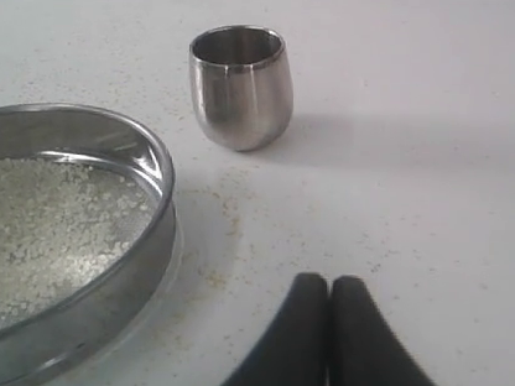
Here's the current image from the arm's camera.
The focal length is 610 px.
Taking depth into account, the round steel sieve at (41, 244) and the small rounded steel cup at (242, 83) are 161mm apart.
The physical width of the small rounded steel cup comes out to 71mm.
